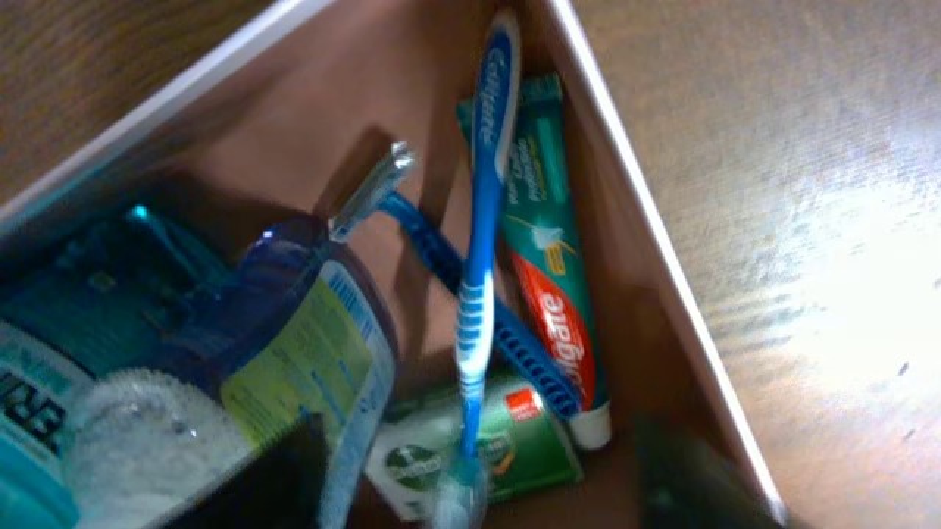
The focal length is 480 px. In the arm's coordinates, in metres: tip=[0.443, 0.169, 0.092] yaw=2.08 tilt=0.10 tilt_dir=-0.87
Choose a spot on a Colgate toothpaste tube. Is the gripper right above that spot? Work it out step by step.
Colgate toothpaste tube: pixel (547, 287)
Spot straight below the gripper: (484, 297)
Gap right in the image ≈ 0.021 m
Gap up in the image ≈ -0.009 m (measured in the arm's xy plane; from this camera angle, the point appears above the landing spot)
Image right, in the arm's axes = (cos(yaw), sin(yaw)) = (cos(2.08), sin(2.08)) = (-0.487, 0.873)
Image up, in the arm's axes = (-sin(yaw), cos(yaw)) = (-0.873, -0.487)
Move = gap right * image right + gap up * image up = 0.021 * (-0.487, 0.873) + (-0.009) * (-0.873, -0.487) = (-0.002, 0.023) m
Goal = tip + move = (0.443, 0.169) + (-0.002, 0.023) = (0.441, 0.192) m
Length of the move = sqrt((-0.002)^2 + 0.023^2) = 0.023 m
Lined up (within 0.02 m)? 0.023 >= 0.02, so no
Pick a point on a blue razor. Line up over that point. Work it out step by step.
Blue razor: pixel (427, 253)
Spot straight below the gripper: (484, 297)
Gap right in the image ≈ -0.024 m
Gap up in the image ≈ -0.002 m
Image right, in the arm's axes = (cos(yaw), sin(yaw)) = (cos(2.08), sin(2.08)) = (-0.487, 0.873)
Image up, in the arm's axes = (-sin(yaw), cos(yaw)) = (-0.873, -0.487)
Move = gap right * image right + gap up * image up = -0.024 * (-0.487, 0.873) + (-0.002) * (-0.873, -0.487) = (0.013, -0.020) m
Goal = tip + move = (0.443, 0.169) + (0.013, -0.020) = (0.456, 0.149) m
Length of the move = sqrt(0.013^2 + (-0.020)^2) = 0.024 m
Already lined up (within 0.02 m)? 0.024 >= 0.02, so no
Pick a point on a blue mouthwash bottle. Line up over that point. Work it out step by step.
Blue mouthwash bottle: pixel (302, 338)
Spot straight below the gripper: (484, 297)
Gap right in the image ≈ -0.052 m
Gap up in the image ≈ -0.007 m
Image right, in the arm's axes = (cos(yaw), sin(yaw)) = (cos(2.08), sin(2.08)) = (-0.487, 0.873)
Image up, in the arm's axes = (-sin(yaw), cos(yaw)) = (-0.873, -0.487)
Move = gap right * image right + gap up * image up = -0.052 * (-0.487, 0.873) + (-0.007) * (-0.873, -0.487) = (0.031, -0.042) m
Goal = tip + move = (0.443, 0.169) + (0.031, -0.042) = (0.474, 0.127) m
Length of the move = sqrt(0.031^2 + (-0.042)^2) = 0.052 m
Already lined up (within 0.02 m)? 0.052 >= 0.02, so no
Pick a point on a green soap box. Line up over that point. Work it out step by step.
Green soap box: pixel (485, 451)
Spot straight below the gripper: (484, 297)
Gap right in the image ≈ 0.001 m
Gap up in the image ≈ -0.082 m
Image right, in the arm's axes = (cos(yaw), sin(yaw)) = (cos(2.08), sin(2.08)) = (-0.487, 0.873)
Image up, in the arm's axes = (-sin(yaw), cos(yaw)) = (-0.873, -0.487)
Move = gap right * image right + gap up * image up = 0.001 * (-0.487, 0.873) + (-0.082) * (-0.873, -0.487) = (0.071, 0.041) m
Goal = tip + move = (0.443, 0.169) + (0.071, 0.041) = (0.514, 0.210) m
Length of the move = sqrt(0.071^2 + 0.041^2) = 0.082 m
Already lined up (within 0.02 m)? 0.082 >= 0.02, so no
